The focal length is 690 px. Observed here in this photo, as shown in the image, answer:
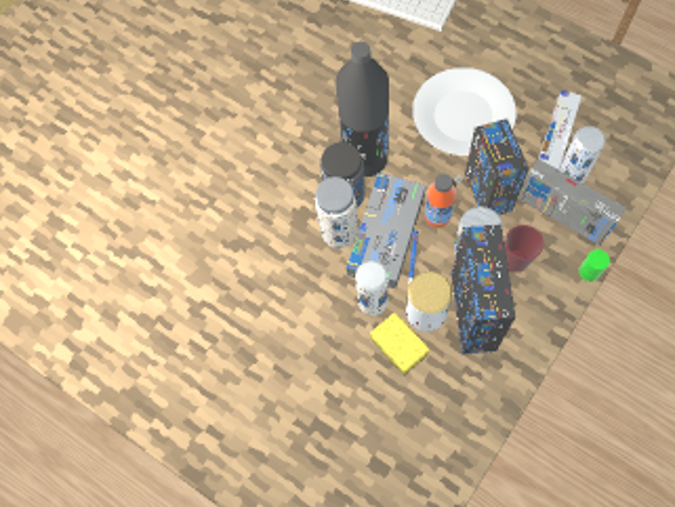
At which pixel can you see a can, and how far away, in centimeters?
(373, 287), 112.2 centimeters

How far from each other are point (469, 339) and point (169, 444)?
53.8 cm

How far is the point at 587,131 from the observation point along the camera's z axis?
1.212m

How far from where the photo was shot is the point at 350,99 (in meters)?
1.144

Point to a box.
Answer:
(495,167)

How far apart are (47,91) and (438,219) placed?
84.8cm

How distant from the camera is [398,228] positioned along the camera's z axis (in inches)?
49.73

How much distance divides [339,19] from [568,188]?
62.4 centimetres

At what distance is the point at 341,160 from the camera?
48.18 inches

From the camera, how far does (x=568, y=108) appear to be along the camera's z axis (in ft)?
4.379

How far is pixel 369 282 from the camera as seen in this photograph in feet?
3.691

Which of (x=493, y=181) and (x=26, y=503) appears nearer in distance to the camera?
(x=493, y=181)

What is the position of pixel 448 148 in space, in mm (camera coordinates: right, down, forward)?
(216, -202, 1352)

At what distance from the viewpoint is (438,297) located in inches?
44.58

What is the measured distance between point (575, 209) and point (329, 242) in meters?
0.446

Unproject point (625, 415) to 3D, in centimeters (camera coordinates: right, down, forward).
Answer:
(81.7, 45.7, 190.3)

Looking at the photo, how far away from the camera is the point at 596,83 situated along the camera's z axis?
1.409 metres

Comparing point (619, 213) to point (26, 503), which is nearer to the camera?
point (619, 213)
